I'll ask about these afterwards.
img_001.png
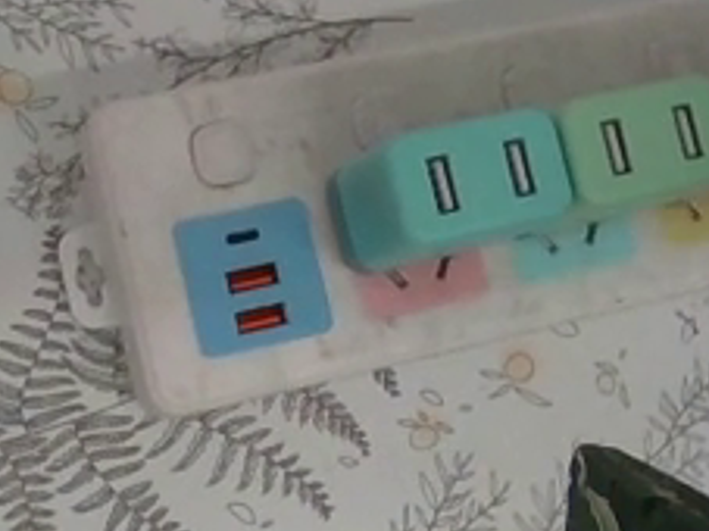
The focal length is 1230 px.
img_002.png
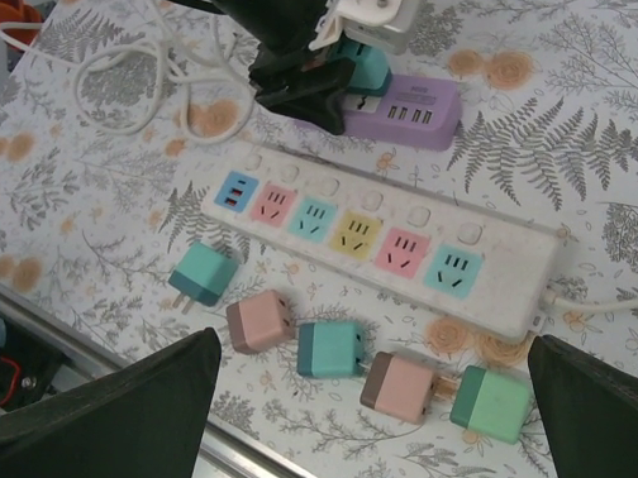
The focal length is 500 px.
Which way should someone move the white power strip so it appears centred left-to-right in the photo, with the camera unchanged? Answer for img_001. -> Right
